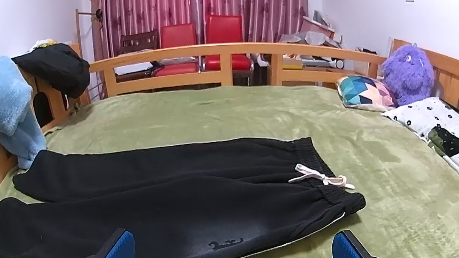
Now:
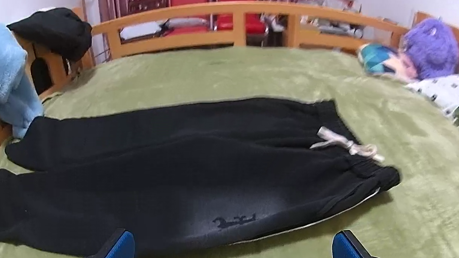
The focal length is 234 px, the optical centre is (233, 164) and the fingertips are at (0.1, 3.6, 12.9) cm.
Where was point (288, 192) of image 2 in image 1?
[269, 219]
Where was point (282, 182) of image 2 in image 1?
[263, 211]
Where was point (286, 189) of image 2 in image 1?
[267, 217]
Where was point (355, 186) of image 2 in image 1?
[323, 212]
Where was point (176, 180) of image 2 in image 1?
[176, 212]
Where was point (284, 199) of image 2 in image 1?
[266, 225]
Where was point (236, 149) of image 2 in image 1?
[225, 185]
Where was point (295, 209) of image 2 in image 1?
[274, 232]
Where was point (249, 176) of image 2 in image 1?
[237, 207]
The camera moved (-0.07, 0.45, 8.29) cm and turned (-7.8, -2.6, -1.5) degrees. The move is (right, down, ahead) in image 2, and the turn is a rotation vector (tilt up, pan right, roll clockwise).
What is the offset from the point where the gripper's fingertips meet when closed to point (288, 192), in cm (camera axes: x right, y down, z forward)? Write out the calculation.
In image 1: (269, 219)
Lens distortion: too large to triangulate
Depth by eye ≈ 35.8 cm
Right of the camera ≈ 8.6 cm
Down from the camera ≈ 4.4 cm
From the fingertips = (right, down, depth) - fingertips = (8.6, 4.4, 35.8) - (0.1, 3.6, 12.9) = (8.5, 0.8, 22.9) cm
Is that point where the fingertips would close? no
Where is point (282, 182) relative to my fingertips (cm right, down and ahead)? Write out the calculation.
In image 1: (263, 211)
Lens distortion: too large to triangulate
Depth by eye ≈ 36.9 cm
Right of the camera = (x - centre x) * depth / focal length = (282 - 233) * 36.9 / 234 = 7.7 cm
Down from the camera = (y - centre y) * depth / focal length = (182 - 164) * 36.9 / 234 = 2.8 cm
From the fingertips = (right, down, depth) - fingertips = (7.7, 2.8, 36.9) - (0.1, 3.6, 12.9) = (7.6, -0.8, 24.0) cm
Is that point where the fingertips would close? no
